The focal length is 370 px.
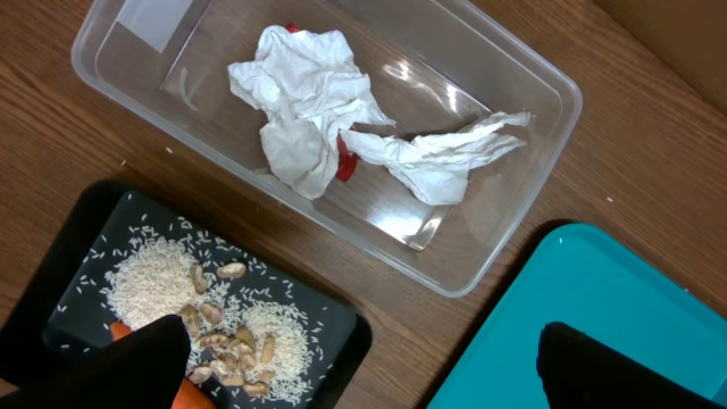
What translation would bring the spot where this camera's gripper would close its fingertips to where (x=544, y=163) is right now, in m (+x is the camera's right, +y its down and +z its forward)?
(0.133, -0.065, 0.176)

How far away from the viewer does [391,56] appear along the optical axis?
351 mm

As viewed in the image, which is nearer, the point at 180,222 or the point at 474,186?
the point at 180,222

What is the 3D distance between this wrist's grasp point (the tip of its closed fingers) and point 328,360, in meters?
0.292

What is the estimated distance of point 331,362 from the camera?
1.182 ft

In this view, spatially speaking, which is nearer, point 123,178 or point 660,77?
point 123,178

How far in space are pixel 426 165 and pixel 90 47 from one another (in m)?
0.260

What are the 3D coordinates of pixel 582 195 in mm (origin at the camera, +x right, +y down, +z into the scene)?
(226, -11, 383)

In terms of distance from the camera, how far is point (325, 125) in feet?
1.017

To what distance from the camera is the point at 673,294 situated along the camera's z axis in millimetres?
397

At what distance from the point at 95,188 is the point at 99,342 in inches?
5.56

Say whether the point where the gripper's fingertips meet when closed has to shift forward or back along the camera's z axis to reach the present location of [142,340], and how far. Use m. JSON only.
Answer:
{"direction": "back", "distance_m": 0.018}

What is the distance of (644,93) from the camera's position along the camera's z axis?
1.258 feet

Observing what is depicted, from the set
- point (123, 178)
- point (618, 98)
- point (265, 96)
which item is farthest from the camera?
point (618, 98)

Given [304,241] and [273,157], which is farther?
[304,241]

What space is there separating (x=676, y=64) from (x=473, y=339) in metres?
0.351

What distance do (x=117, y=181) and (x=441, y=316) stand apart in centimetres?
33.1

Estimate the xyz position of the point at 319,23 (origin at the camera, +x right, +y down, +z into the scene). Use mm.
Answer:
(-43, -171, 344)

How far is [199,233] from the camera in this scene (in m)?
0.337

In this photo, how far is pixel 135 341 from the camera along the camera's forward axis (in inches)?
2.98

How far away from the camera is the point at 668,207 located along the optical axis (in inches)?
15.58

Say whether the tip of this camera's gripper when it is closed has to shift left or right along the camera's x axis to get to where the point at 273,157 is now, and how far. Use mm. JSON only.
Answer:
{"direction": "left", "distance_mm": 77}

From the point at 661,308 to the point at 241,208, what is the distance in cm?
45.8

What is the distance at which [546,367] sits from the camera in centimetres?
9.2

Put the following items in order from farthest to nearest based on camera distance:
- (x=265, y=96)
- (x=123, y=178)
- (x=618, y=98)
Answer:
(x=618, y=98)
(x=123, y=178)
(x=265, y=96)

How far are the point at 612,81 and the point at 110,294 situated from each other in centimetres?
53.3

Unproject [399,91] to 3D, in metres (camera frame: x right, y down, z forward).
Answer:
(0.032, -0.110, 0.355)
